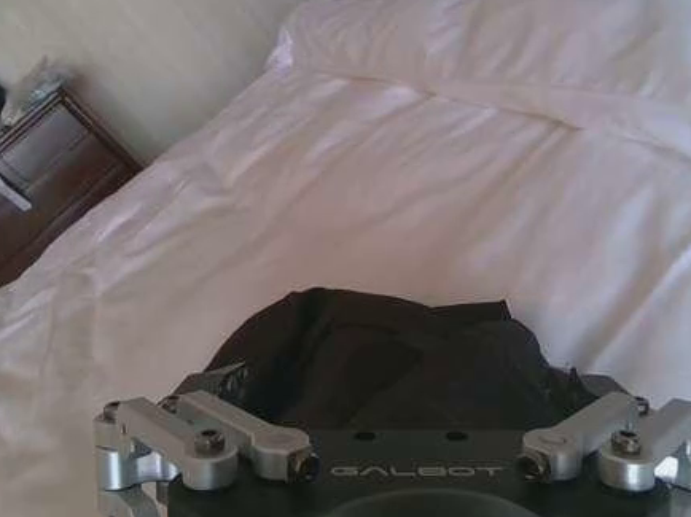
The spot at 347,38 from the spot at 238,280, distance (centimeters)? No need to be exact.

53 cm

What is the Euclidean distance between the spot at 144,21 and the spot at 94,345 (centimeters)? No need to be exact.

283 cm

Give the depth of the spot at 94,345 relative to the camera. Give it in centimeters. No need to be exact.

84 cm

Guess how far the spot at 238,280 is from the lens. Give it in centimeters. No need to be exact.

69 cm

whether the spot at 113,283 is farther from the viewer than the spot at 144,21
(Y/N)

N

